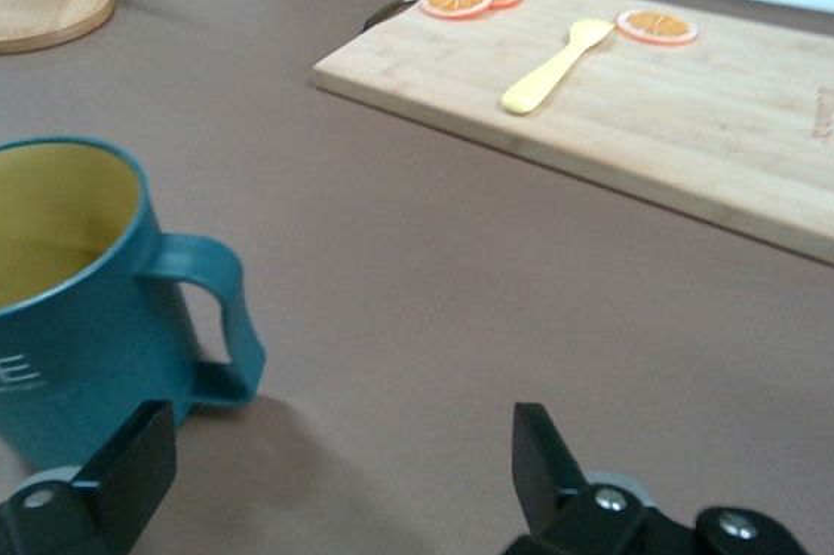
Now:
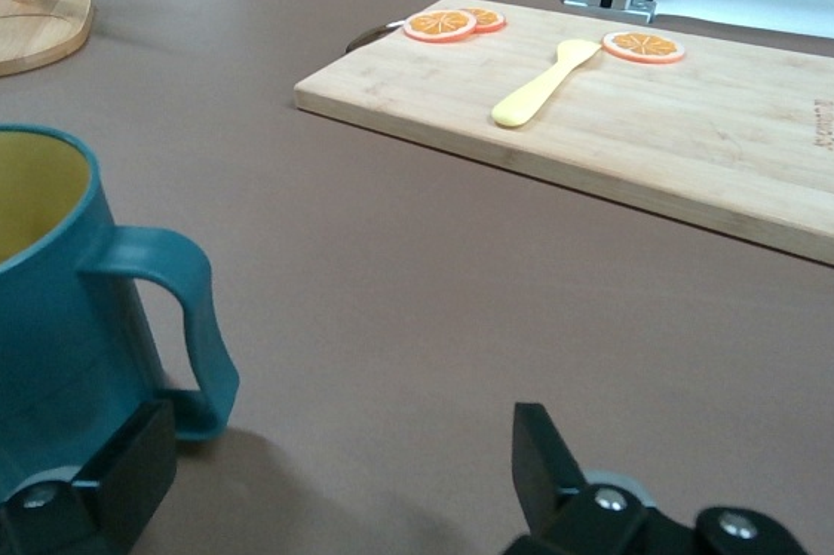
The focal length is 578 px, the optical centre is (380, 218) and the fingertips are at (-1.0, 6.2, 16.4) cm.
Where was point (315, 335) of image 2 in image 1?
[332, 313]
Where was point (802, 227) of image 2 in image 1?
[785, 222]
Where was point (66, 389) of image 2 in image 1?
[125, 368]
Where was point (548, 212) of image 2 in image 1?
[550, 199]
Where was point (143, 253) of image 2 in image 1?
[187, 259]
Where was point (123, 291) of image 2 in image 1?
[170, 289]
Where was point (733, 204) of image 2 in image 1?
[724, 197]
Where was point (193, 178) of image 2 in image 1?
[220, 159]
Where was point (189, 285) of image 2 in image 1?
[225, 286]
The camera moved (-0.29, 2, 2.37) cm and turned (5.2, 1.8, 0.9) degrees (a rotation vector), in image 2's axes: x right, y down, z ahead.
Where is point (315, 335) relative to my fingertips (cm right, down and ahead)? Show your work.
Same point in image 1: (332, 313)
Lens distortion: small
Without the rotation = (332, 313) rotated by (-5.2, -1.8, -0.9) degrees = (314, 369)
Shift in y = 369 - 335 = 34 px
Pixels from centre = 369 - 218 = 151 px
Depth = (focal length * move down - pixels from centre * move ahead) / shift = (578 * 2 - 151 * 2.37) / 34 = (1156 - 357.87) / 34 = 798.13 / 34 = 23.5 cm
Right of the camera = (x - centre x) * depth / focal length = (315 - 380) * 23.5 / 578 = -2.6 cm
Down from the camera = (y - centre y) * depth / focal length = (335 - 218) * 23.5 / 578 = 4.8 cm
From the fingertips = (right, down, depth) - fingertips = (-2.6, 4.8, 23.5) - (-1.0, 6.2, 16.4) = (-1.6, -1.4, 7.1) cm
Between the fingers? no
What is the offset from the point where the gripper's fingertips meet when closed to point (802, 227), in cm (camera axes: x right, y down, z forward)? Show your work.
Same point in image 1: (785, 222)
Lens distortion: small
Without the rotation = (785, 222) rotated by (-5.2, -1.8, -0.9) degrees = (761, 268)
Shift in x = 761 - 802 = -41 px
Pixels from centre = 761 - 380 = 381 px
Depth = (focal length * move right - pixels from centre * move ahead) / shift = (578 * (-0.29) - 381 * 2.37) / (-41) = (-167.62 - 902.97) / (-41) = -1070.59 / (-41) = 26.1 cm
Right of the camera ≈ 19.3 cm
Down from the camera ≈ 0.4 cm
From the fingertips = (right, down, depth) - fingertips = (19.3, 0.4, 26.1) - (-1.0, 6.2, 16.4) = (20.3, -5.8, 9.7) cm
Between the fingers? no
